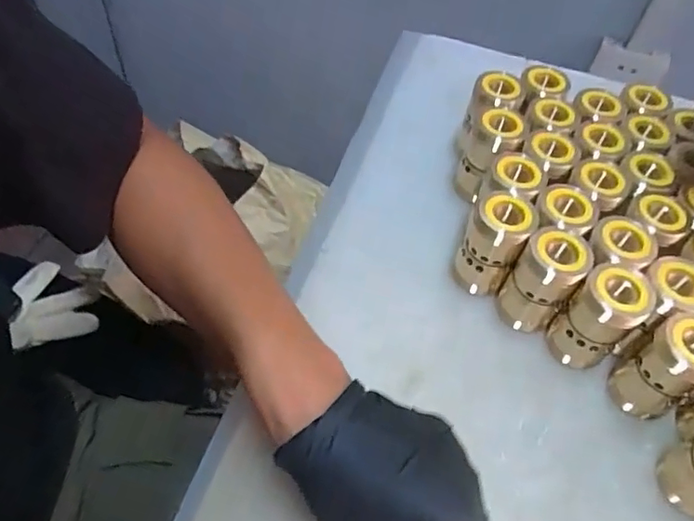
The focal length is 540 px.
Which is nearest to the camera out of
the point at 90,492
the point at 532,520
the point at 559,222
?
the point at 532,520

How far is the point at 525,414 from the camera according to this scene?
14.04 inches

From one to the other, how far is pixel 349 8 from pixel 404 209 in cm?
21.2

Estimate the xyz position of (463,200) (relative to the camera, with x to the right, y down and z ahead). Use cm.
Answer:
(10.0, -5.1, 46.5)

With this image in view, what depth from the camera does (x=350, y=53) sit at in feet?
1.990

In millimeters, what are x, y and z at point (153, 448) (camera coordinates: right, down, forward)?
(-163, 158, 455)

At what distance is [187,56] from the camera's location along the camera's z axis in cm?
71.4

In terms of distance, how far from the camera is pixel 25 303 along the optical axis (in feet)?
2.147

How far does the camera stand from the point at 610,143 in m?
0.422

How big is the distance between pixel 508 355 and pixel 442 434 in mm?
120

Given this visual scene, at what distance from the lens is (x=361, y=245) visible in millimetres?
478

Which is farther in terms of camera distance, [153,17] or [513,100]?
[153,17]

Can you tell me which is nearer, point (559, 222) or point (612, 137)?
point (559, 222)

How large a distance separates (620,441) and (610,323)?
0.085 meters

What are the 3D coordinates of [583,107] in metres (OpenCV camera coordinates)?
(0.196, -0.127, 0.448)

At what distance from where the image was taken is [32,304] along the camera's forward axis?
0.657 metres

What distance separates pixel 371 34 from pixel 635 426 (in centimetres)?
43.1

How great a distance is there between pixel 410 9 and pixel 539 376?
1.137 feet

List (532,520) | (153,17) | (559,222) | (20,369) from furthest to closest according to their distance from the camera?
(153,17) → (20,369) → (559,222) → (532,520)

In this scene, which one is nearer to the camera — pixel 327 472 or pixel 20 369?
pixel 327 472

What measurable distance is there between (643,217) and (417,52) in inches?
11.59

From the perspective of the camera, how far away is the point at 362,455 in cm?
24.9

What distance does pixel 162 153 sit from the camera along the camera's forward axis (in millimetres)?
360
